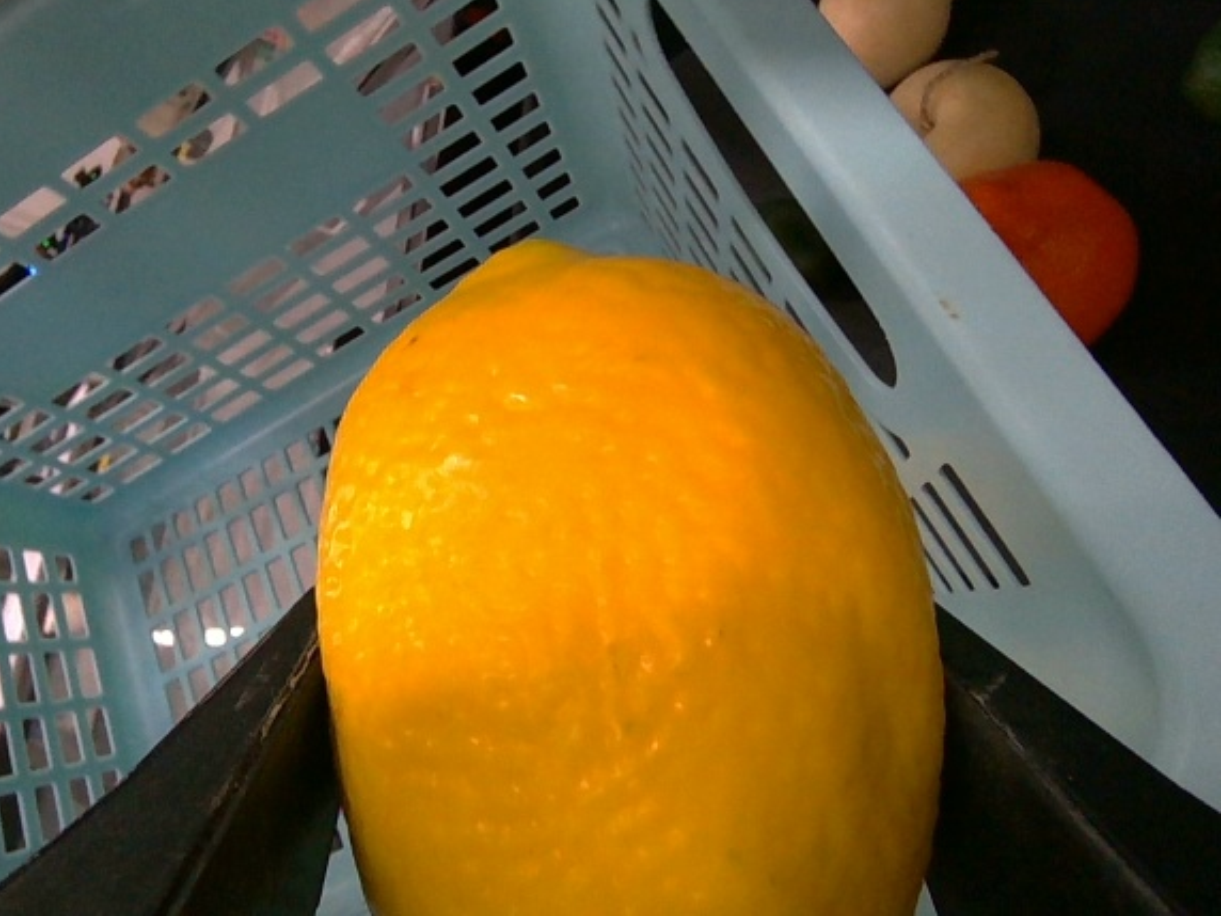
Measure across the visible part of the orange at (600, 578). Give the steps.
Actual size ≈ 5.5 cm
Edge pixels: (319, 578), (925, 578)
Size in the image = 925 - 319 = 606 px
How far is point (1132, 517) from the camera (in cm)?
12.4
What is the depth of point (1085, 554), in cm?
12.8
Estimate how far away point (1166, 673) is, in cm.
12.0
